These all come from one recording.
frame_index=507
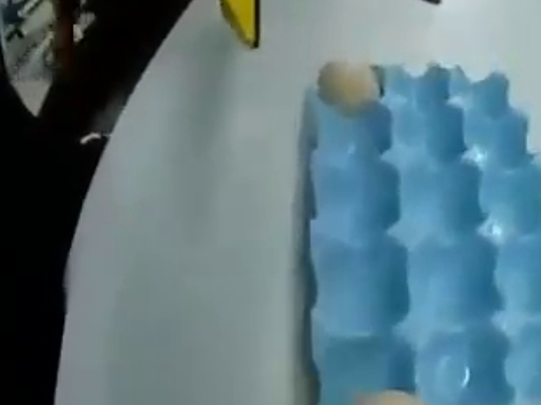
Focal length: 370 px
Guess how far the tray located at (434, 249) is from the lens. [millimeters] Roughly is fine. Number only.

170

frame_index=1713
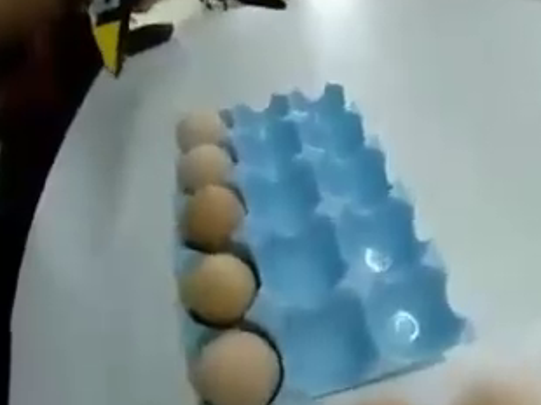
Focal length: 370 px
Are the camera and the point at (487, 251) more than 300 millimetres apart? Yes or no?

No

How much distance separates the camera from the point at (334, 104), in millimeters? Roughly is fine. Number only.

301

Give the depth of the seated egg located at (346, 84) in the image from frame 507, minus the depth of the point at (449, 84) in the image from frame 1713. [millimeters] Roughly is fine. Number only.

-110

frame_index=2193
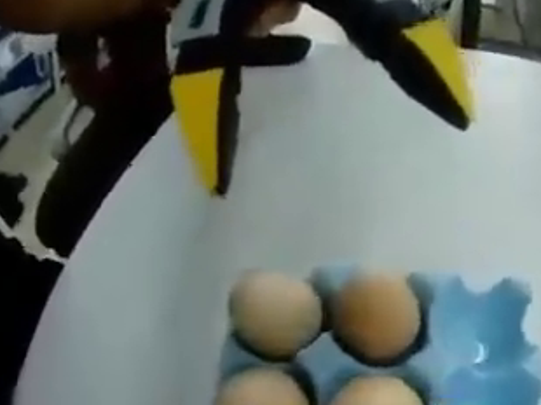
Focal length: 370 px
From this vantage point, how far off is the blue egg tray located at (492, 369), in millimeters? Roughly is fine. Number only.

112

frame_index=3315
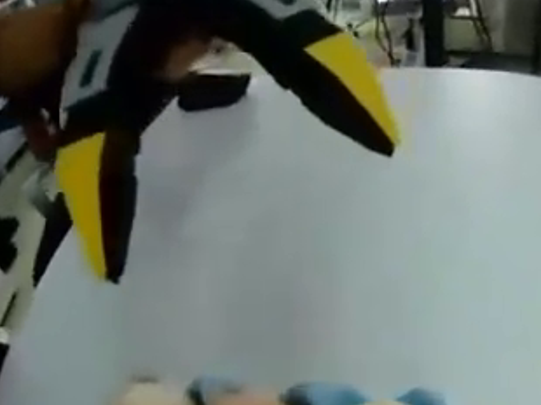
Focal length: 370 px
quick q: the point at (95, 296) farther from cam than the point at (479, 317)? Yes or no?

Yes

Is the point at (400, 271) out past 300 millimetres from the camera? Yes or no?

No

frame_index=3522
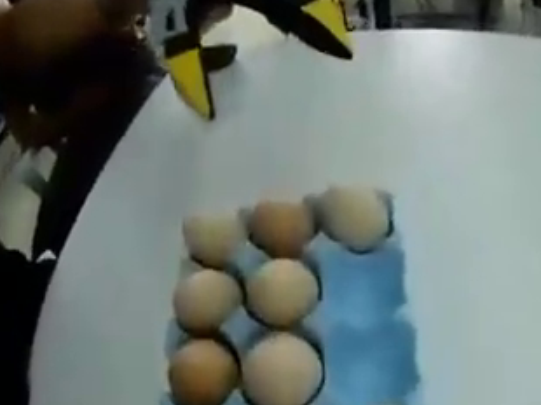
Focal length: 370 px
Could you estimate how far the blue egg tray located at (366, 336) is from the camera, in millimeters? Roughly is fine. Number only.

179

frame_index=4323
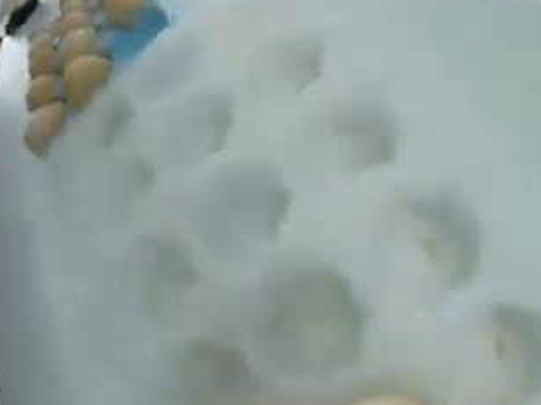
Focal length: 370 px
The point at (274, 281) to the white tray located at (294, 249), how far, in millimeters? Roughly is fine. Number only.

17

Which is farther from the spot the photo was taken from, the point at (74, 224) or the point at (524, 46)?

point at (74, 224)

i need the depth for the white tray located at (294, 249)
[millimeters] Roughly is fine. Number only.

155

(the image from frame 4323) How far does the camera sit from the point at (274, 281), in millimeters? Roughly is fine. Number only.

156

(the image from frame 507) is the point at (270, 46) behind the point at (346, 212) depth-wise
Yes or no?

Yes

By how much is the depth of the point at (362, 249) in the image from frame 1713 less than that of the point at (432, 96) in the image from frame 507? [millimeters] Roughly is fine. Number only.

32

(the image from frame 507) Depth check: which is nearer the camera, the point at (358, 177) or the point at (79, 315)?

point at (358, 177)

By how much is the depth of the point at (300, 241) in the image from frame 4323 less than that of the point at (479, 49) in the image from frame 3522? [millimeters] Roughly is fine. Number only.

263

